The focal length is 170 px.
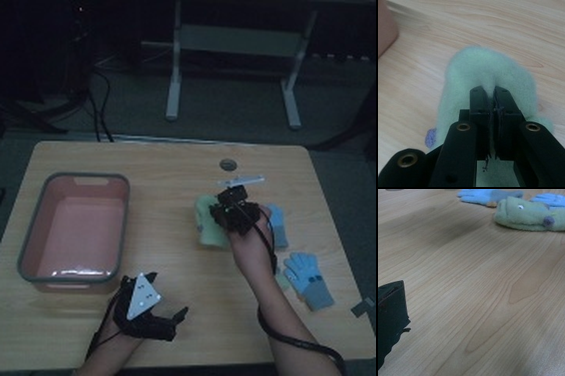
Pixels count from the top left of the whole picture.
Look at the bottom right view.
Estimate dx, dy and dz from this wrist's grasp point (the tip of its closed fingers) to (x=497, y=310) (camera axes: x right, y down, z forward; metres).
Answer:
(0.013, 0.018, 0.036)

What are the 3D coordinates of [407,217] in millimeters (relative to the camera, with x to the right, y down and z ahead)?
(-108, -110, 281)

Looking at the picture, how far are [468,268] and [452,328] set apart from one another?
0.075m

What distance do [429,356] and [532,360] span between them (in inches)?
2.85

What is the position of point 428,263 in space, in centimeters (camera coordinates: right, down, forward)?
(-4.9, -2.2, 19.4)

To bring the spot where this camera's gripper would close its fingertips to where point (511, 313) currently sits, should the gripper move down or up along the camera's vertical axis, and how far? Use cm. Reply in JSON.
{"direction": "down", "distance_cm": 2.0}

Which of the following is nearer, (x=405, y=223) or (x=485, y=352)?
(x=485, y=352)

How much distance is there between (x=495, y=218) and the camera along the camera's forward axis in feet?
0.833

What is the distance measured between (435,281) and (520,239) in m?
0.135

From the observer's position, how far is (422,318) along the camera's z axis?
141 millimetres

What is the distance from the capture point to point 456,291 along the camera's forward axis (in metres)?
0.163

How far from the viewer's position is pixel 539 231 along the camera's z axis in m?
0.251

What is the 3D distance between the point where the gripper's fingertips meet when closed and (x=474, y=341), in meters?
0.042

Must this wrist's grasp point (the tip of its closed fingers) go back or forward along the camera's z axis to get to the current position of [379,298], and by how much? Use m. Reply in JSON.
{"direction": "back", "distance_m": 0.043}

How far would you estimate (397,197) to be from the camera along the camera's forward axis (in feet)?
1.143

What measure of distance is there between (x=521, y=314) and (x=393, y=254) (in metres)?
0.165

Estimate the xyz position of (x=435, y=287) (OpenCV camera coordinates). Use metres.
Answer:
(-0.036, 0.005, 0.167)

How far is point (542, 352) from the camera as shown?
12.2 centimetres

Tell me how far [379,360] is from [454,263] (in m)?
0.137

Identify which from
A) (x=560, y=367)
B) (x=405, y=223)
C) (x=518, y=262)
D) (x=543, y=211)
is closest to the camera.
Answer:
(x=560, y=367)

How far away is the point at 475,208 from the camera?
0.309 m

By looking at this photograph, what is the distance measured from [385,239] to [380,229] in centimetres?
3.4

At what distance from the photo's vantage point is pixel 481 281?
174 millimetres

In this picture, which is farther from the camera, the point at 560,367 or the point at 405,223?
the point at 405,223

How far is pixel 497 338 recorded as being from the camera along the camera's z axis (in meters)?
0.129

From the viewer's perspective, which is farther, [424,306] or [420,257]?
[420,257]

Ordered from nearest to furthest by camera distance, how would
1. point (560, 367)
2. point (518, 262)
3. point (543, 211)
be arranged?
point (560, 367) < point (518, 262) < point (543, 211)
